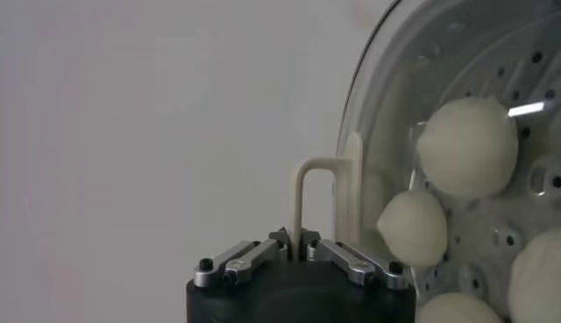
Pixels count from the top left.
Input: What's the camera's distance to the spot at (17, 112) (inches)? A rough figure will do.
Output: 19 in
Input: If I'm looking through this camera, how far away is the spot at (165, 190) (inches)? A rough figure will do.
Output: 19 in
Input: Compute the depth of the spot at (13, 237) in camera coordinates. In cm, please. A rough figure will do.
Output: 48 cm
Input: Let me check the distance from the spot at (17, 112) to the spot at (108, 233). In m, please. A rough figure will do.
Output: 0.25 m
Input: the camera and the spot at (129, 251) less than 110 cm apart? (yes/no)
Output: Yes
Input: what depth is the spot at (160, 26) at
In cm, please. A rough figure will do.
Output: 49 cm
